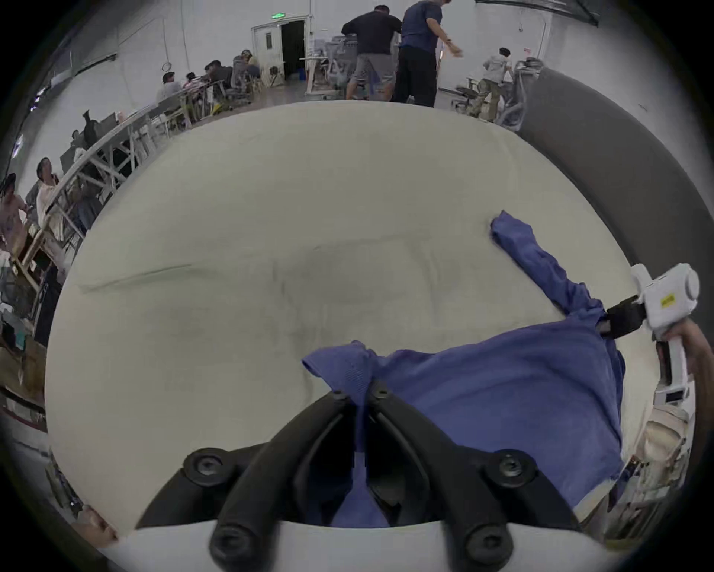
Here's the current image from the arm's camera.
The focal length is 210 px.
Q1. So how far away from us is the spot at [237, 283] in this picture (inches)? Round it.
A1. Around 9 in.

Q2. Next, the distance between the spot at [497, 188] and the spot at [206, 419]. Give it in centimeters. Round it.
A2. Around 64 cm.

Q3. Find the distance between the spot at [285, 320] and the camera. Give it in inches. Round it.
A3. Around 8 in.

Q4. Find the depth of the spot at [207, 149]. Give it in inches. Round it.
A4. Around 18 in.

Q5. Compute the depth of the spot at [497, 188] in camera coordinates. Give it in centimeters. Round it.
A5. Around 38 cm.

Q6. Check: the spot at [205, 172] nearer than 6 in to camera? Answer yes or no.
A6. No.

